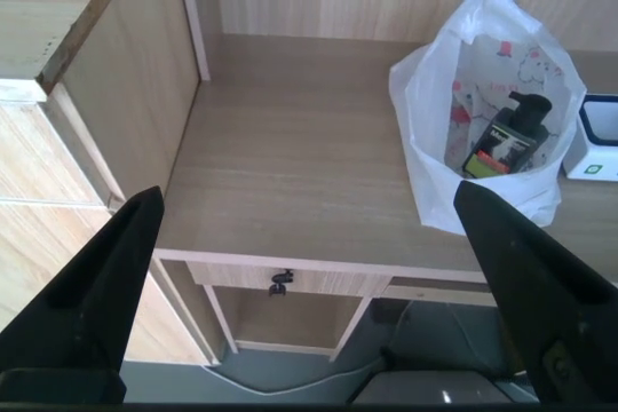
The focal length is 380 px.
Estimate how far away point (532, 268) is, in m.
0.090
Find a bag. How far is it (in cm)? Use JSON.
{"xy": [494, 55], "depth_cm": 57.7}
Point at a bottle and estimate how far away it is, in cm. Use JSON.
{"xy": [515, 135], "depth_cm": 44.1}
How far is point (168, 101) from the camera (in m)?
0.493
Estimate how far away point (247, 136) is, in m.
0.565
